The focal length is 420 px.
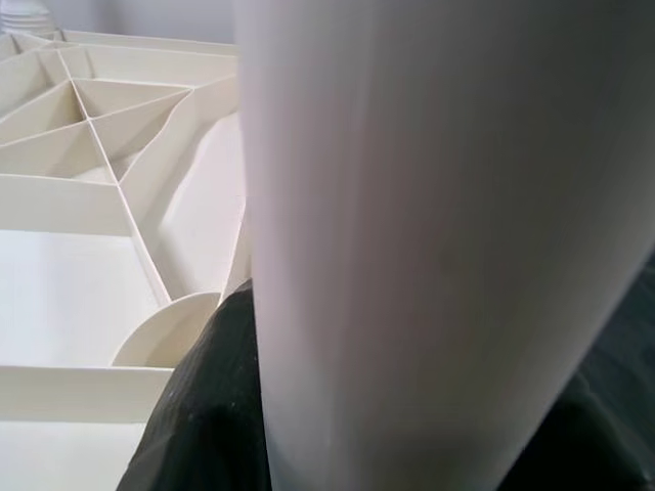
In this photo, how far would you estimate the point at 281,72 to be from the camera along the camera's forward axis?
0.046 m

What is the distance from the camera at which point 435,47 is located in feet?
0.127

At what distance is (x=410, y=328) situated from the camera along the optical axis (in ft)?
0.174

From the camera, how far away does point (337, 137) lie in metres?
0.045

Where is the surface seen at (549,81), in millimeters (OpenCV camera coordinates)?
(21, -15, 39)

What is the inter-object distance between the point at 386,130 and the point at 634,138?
0.026m

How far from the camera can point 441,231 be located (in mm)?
46

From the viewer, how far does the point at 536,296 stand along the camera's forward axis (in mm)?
52

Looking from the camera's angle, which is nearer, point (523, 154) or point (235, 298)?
point (523, 154)

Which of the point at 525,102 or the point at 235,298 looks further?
the point at 235,298

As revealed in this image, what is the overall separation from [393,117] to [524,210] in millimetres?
18

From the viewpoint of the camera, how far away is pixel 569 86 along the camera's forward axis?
1.56 inches

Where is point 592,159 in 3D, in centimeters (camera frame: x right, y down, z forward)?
(2.8, -0.9, 4.4)

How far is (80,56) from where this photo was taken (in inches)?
12.93

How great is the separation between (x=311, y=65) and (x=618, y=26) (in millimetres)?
28

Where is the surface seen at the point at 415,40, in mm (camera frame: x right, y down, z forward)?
(8, -19, 39)

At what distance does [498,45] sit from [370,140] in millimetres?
15

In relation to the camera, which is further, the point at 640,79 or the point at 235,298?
the point at 235,298

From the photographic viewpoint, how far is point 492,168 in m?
0.043
